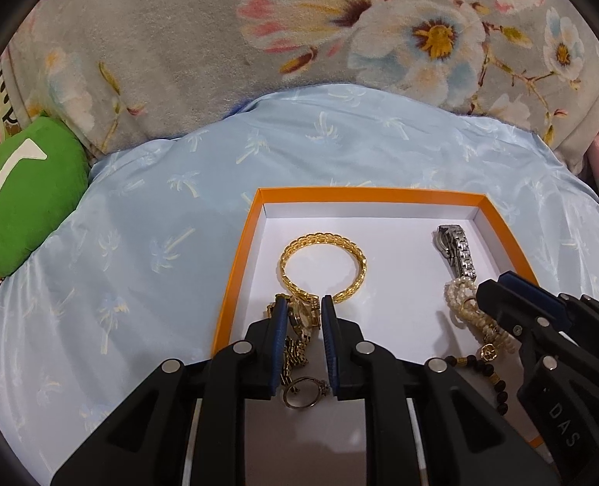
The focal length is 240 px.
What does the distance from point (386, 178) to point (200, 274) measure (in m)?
0.192

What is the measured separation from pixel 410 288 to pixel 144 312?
0.192 metres

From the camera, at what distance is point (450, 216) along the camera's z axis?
186 millimetres

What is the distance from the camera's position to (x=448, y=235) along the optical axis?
0.526 feet

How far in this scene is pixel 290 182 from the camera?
0.753ft

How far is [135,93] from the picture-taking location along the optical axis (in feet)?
0.799

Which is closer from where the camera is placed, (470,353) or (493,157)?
(470,353)

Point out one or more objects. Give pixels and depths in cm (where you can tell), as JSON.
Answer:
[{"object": "orange-rimmed box", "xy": [246, 238], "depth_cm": 15.4}, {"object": "blue sheet", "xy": [148, 229], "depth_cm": 19.5}, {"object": "thin ring", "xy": [303, 393]}, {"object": "gold watch", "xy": [303, 318], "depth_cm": 13.2}, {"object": "gold bangle", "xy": [323, 263]}]

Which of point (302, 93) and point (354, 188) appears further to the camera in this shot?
point (302, 93)

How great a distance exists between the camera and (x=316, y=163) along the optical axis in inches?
9.26

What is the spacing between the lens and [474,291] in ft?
0.424

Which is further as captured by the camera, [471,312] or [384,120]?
[384,120]

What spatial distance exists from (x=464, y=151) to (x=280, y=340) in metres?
0.290

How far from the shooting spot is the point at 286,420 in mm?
100

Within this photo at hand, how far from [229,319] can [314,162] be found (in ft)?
0.585

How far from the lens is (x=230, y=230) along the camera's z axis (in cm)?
19.5

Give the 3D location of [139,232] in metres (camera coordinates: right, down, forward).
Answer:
(-0.155, -0.010, 0.193)

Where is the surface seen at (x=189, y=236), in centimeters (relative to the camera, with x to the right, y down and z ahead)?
(-9.6, -0.5, 19.1)
